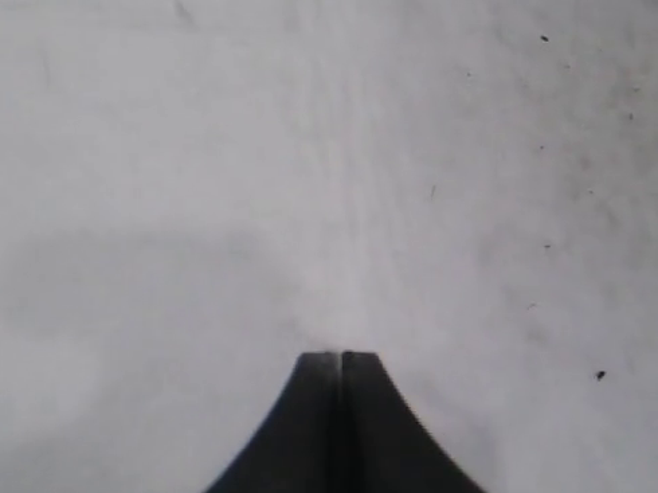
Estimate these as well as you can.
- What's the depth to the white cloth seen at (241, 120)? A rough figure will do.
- Approximately 246 millimetres.
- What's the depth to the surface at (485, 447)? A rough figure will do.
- Approximately 221 millimetres.
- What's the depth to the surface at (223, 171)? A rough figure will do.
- Approximately 235 millimetres.
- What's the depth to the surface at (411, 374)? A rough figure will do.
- Approximately 224 millimetres.
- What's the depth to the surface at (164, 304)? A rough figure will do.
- Approximately 208 millimetres.
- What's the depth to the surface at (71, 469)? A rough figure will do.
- Approximately 182 millimetres.
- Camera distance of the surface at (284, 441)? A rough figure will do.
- Approximately 86 millimetres.
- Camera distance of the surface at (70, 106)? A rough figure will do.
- Approximately 227 millimetres.
